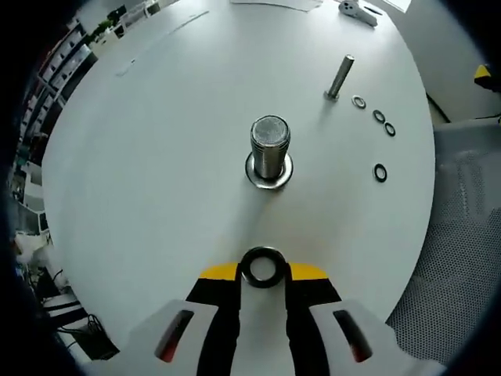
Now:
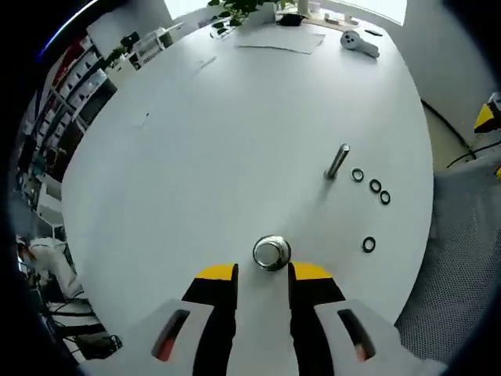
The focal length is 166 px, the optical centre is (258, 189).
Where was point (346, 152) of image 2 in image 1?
[351, 61]
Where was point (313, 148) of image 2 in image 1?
[310, 74]
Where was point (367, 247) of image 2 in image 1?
[379, 175]
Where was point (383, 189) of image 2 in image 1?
[386, 121]
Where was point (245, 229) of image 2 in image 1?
[234, 145]
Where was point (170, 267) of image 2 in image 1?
[139, 205]
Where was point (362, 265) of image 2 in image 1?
[374, 199]
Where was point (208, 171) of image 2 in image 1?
[193, 93]
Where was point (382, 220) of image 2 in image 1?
[389, 150]
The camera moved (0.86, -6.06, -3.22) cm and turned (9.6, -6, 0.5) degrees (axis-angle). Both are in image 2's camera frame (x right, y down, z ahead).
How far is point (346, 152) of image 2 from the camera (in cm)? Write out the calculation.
Match in image 1: (351, 61)
Lens distortion: too large to triangulate
Depth ≈ 13.8 cm
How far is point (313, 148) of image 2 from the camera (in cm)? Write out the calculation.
Match in image 1: (310, 74)
Lens distortion: too large to triangulate
Depth ≈ 20.9 cm
